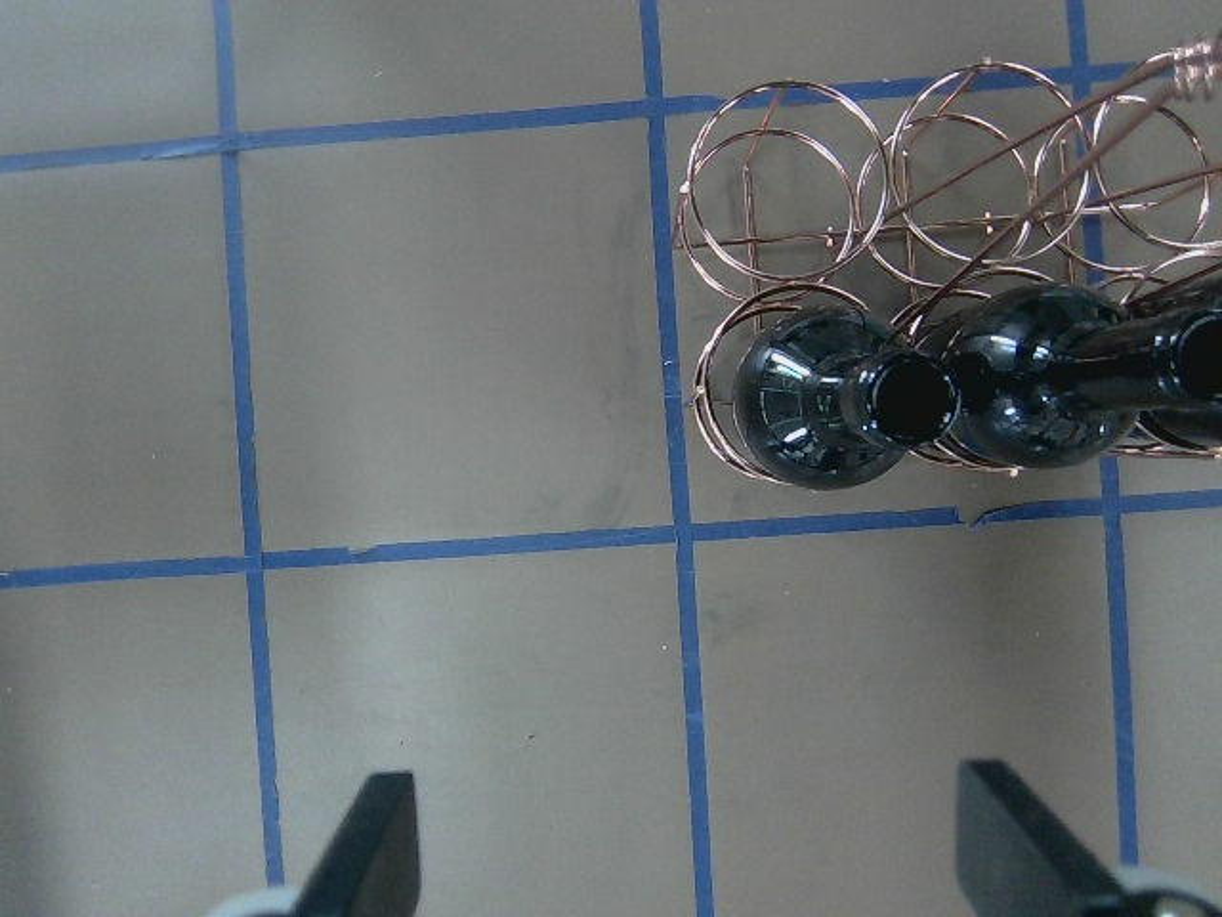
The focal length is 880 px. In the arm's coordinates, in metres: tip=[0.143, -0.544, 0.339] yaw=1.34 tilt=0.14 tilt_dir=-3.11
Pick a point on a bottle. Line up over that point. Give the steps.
Bottle: at (833, 402)
Going straight down, the gripper lands at: (663, 589)
Gap right in the picture ≈ 0.054 m
Gap up in the picture ≈ 0.081 m
Picture right, in the arm's axes = (cos(yaw), sin(yaw)) = (cos(1.34), sin(1.34)) = (0.229, 0.973)
Picture up, in the arm's axes = (-sin(yaw), cos(yaw)) = (-0.973, 0.229)
Move = gap right * picture right + gap up * picture up = 0.054 * (0.229, 0.973) + 0.081 * (-0.973, 0.229) = (-0.066, 0.071) m
Goal = tip + move = (0.143, -0.544) + (-0.066, 0.071) = (0.077, -0.473) m
Distance to move = sqrt((-0.066)^2 + 0.071^2) = 0.097 m
Lined up already (within 0.02 m)? 0.097 >= 0.02, so no
